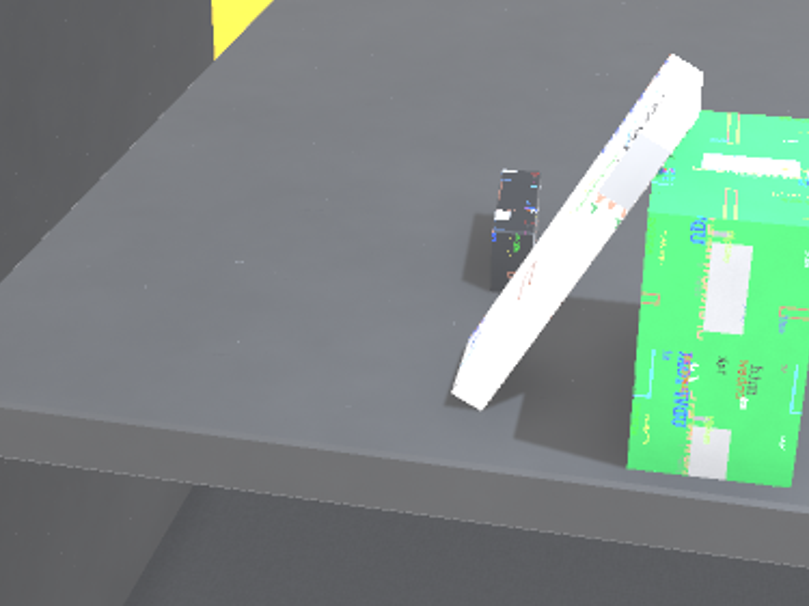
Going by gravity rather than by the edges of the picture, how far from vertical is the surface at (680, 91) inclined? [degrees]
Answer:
62 deg.
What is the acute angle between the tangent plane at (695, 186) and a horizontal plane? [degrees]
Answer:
0 deg.
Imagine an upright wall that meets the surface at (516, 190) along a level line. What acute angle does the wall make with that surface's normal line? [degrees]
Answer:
0 deg.
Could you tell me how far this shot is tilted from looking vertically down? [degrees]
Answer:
60 deg.
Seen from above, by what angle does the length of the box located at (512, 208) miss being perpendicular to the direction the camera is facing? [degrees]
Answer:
83 deg.
